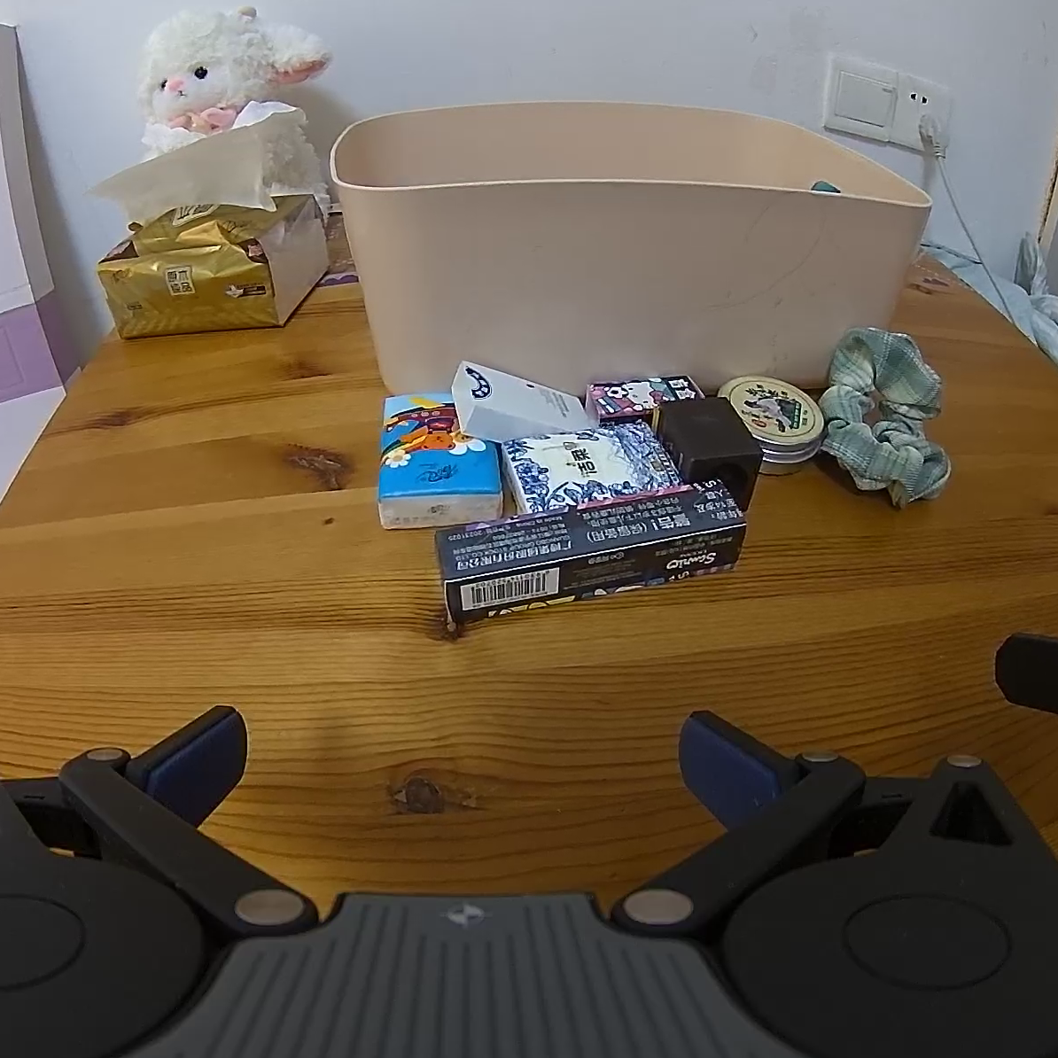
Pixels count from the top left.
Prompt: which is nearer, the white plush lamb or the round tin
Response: the round tin

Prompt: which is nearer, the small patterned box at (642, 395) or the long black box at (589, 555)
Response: the long black box

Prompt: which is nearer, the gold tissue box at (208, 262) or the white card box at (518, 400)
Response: the white card box

